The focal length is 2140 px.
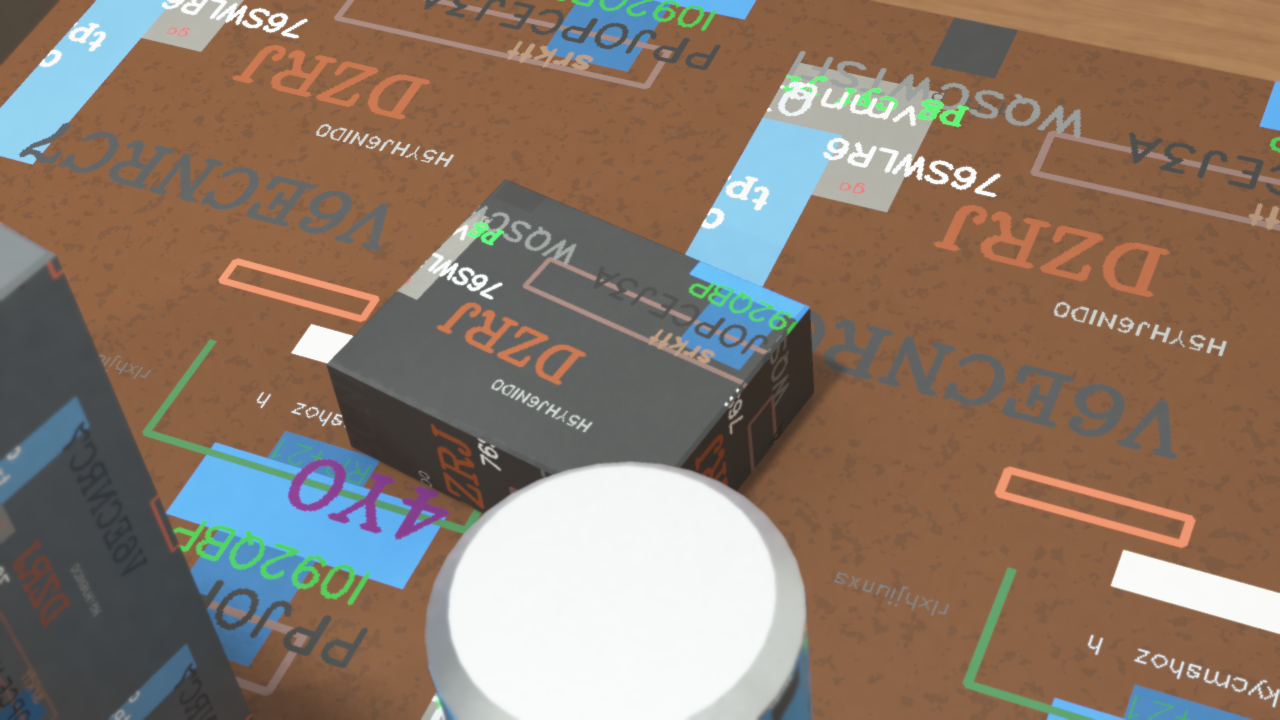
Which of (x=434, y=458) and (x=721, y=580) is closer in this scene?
(x=721, y=580)

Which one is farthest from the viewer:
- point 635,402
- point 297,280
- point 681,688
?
point 297,280

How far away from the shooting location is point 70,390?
304 millimetres

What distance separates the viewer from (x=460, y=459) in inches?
18.23

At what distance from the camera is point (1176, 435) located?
1.549 ft

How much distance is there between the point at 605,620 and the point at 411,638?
6.75 inches

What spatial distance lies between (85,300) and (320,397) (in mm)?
73

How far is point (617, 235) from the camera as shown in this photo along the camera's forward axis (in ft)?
1.596

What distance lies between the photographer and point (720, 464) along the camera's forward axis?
0.459 m

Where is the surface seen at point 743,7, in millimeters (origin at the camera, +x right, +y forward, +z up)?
(28, 583, 96)

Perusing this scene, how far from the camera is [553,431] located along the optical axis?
1.475ft

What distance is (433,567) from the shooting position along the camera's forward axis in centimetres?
46.7

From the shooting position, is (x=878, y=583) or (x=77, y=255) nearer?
(x=878, y=583)

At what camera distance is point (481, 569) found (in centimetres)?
29.9

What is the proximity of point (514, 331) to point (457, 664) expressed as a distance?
0.612 feet

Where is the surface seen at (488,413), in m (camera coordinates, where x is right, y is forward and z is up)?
(-0.032, 0.455, -0.011)
